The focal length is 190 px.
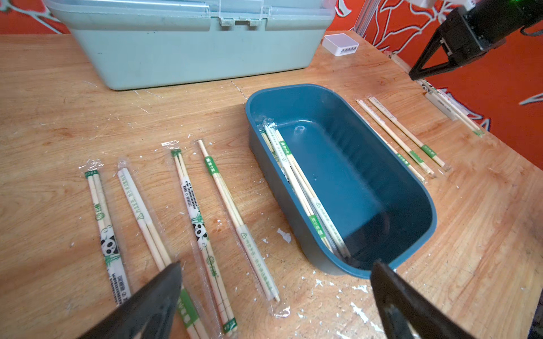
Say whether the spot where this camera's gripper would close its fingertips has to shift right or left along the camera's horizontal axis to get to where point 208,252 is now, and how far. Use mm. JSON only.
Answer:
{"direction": "left", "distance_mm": 67}

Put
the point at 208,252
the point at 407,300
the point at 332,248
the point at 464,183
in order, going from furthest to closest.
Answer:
the point at 464,183 > the point at 332,248 > the point at 208,252 > the point at 407,300

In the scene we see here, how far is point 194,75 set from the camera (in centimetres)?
32.6

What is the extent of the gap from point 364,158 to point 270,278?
20.1 cm

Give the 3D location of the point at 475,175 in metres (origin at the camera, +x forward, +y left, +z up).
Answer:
(0.371, -0.395, -0.022)

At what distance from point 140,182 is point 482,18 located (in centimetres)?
48.2

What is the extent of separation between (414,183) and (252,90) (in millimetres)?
294

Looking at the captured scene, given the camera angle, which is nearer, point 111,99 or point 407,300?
point 407,300

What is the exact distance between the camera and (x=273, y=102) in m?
0.289

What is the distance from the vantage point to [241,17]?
280mm

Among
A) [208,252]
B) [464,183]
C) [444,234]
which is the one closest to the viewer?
[208,252]

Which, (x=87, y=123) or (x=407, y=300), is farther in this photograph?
(x=87, y=123)

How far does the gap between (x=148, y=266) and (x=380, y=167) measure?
11.58 inches

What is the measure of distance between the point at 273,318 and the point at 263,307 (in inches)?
0.51

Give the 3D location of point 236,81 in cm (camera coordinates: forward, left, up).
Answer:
(36.9, 7.2, 15.0)

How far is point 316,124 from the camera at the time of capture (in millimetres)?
338

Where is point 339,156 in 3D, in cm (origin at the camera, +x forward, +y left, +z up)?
(31.1, -10.7, 1.2)

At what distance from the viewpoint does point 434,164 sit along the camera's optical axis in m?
0.363

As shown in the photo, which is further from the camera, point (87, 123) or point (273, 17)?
point (273, 17)

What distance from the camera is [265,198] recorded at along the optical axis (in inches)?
9.70

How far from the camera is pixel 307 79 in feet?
1.410

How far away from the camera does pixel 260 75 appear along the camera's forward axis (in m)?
0.397

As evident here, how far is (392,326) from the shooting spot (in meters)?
0.074

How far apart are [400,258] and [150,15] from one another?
14.36 inches

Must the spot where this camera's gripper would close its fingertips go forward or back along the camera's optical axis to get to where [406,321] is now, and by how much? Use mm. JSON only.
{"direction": "back", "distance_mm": 27}

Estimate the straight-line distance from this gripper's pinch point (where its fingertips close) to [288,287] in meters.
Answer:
0.122

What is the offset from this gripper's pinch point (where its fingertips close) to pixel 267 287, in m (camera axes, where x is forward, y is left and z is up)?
(0.092, 0.006, -0.063)
